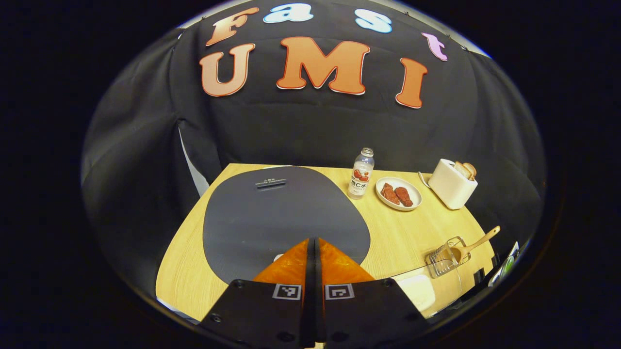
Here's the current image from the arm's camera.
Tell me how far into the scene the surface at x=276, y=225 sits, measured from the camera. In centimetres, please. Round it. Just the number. 17
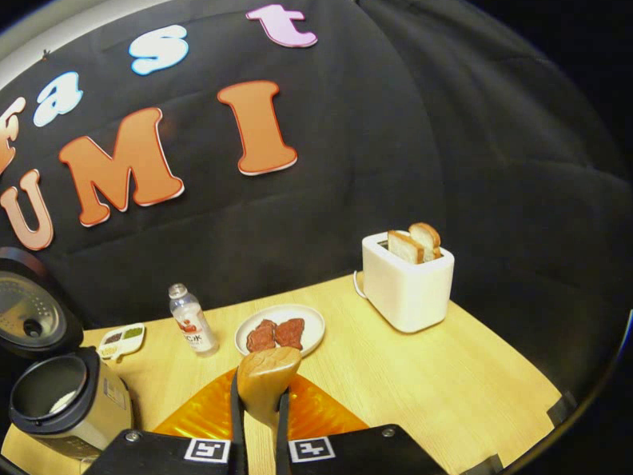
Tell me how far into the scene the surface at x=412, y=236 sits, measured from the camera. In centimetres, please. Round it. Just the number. 48
